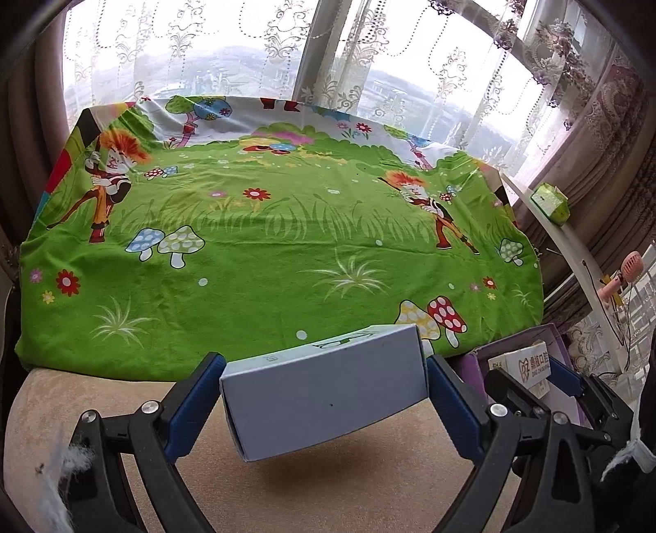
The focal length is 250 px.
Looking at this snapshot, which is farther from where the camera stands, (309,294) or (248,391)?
(309,294)

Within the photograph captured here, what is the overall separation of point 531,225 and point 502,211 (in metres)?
0.69

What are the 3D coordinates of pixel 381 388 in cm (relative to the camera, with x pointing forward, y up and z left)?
(9.2, -4.1, -2.3)

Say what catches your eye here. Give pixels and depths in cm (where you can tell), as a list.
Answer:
- beige cushion [328, 484]: 12.4 cm
- plain grey-blue box [324, 398]: 8.6 cm
- green cartoon cloth [267, 246]: 28.8 cm
- pink fan [619, 275]

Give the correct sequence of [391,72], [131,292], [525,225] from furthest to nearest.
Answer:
[525,225]
[391,72]
[131,292]

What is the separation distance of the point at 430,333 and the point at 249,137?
20.46 inches

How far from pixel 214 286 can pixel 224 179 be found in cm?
20.8

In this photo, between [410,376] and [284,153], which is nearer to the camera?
[410,376]

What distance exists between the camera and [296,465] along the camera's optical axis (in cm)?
13.3

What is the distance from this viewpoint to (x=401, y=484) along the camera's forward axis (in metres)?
0.12

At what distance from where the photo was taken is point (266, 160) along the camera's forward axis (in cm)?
42.2

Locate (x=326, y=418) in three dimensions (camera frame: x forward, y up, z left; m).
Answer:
(0.084, -0.050, -0.001)

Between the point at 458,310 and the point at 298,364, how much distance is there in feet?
0.95

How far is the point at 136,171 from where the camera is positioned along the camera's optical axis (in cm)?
32.4

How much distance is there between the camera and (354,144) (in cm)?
56.3

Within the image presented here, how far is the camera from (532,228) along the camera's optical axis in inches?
33.05

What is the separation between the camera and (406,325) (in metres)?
0.10

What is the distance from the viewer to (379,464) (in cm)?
13.5
